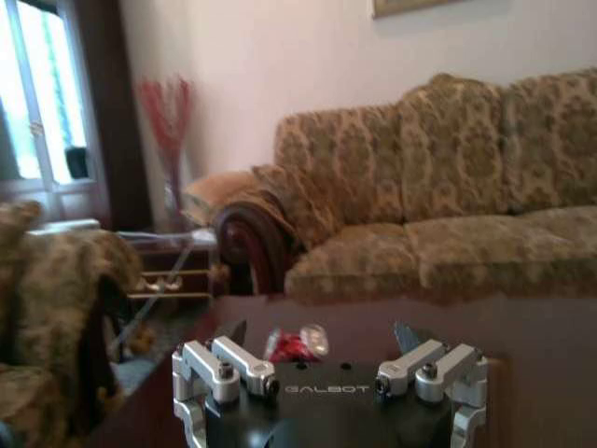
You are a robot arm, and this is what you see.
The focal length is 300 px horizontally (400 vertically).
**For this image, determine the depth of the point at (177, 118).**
approximately 6.9ft

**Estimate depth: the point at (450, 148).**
approximately 5.2ft

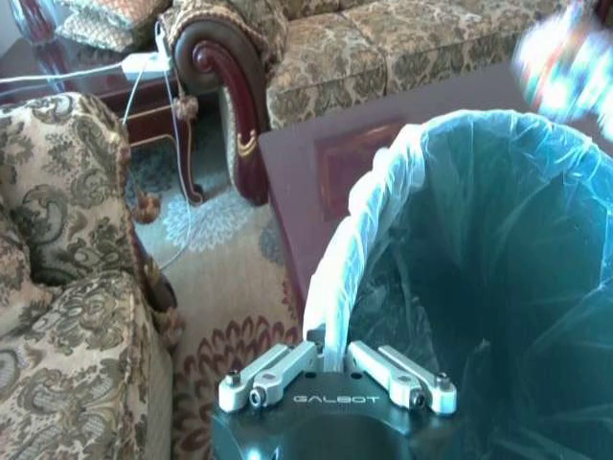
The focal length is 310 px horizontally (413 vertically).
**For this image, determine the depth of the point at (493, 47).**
approximately 4.5ft

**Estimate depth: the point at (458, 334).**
approximately 0.9ft

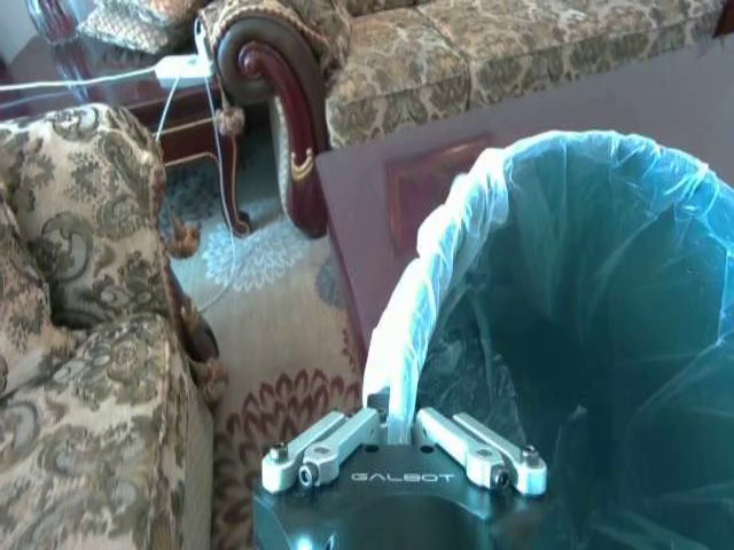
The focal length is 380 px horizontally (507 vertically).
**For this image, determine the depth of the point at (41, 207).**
approximately 2.2ft

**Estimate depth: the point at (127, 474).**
approximately 1.8ft

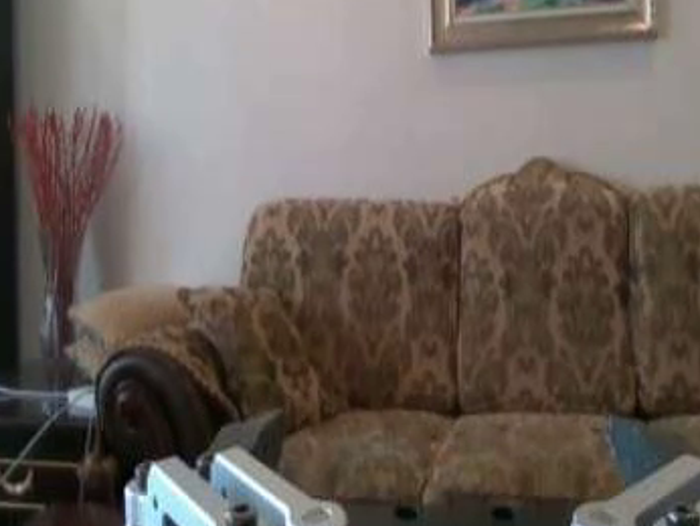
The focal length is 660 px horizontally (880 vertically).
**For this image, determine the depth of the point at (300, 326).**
approximately 7.0ft

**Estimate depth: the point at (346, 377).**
approximately 6.8ft

